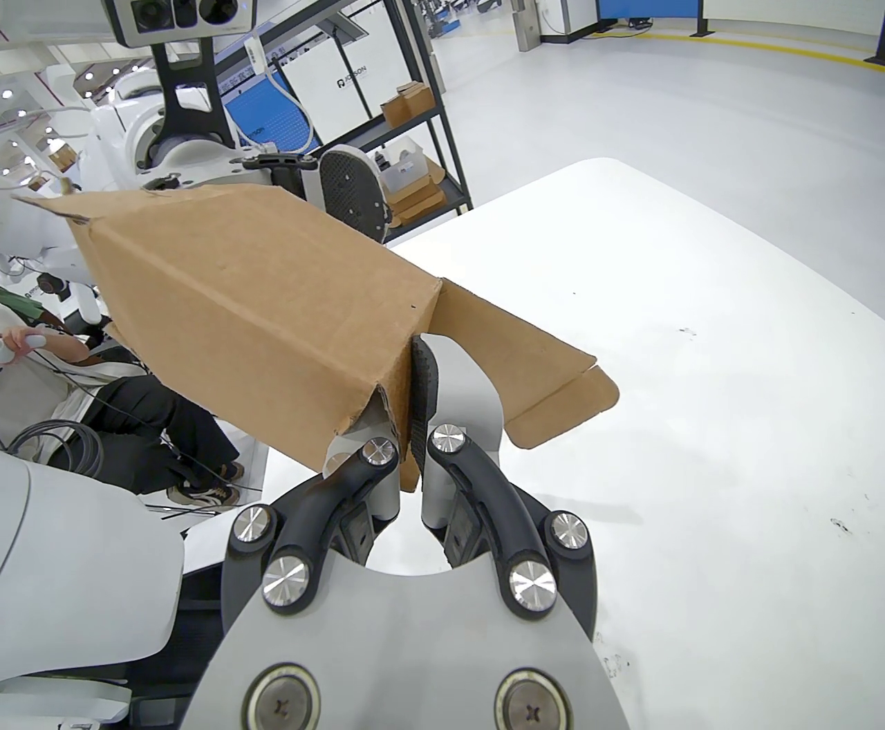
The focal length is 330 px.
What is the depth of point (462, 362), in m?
0.098
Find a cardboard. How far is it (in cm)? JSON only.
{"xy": [253, 303], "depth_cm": 8.1}
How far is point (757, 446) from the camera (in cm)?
21.7
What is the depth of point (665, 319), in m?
0.308
